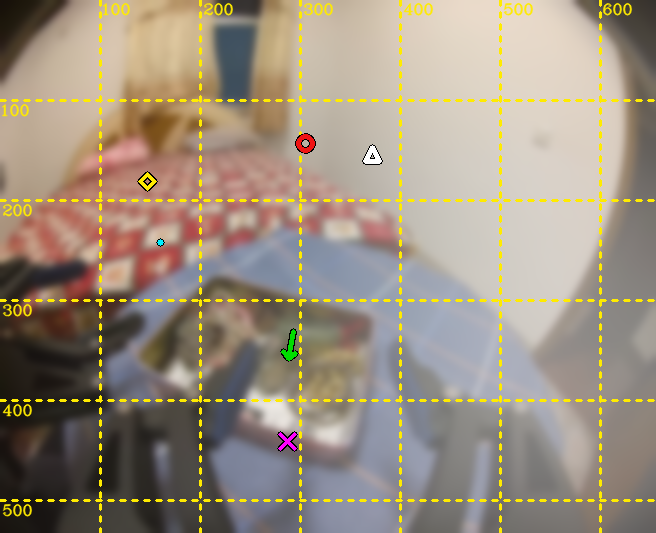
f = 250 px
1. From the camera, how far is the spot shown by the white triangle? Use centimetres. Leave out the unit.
178.3
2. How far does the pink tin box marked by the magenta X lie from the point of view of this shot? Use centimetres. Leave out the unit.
15.4
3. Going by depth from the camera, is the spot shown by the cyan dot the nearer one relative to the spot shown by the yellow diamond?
yep
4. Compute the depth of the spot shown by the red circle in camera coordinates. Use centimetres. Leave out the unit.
228.9
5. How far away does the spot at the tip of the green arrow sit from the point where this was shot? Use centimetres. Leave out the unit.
23.2
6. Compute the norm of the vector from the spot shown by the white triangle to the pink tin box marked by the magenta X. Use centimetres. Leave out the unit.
201.8
